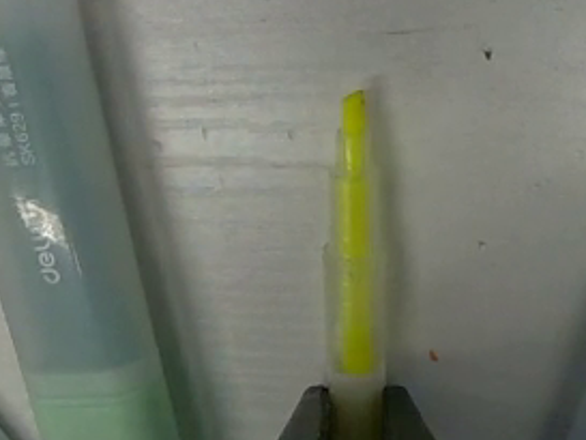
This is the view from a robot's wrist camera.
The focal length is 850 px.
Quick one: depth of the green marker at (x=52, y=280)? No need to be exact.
Close to 14 centimeters.
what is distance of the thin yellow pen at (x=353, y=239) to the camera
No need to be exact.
13 centimeters from the camera.
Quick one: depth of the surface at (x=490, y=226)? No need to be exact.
Estimated at 13 centimeters.
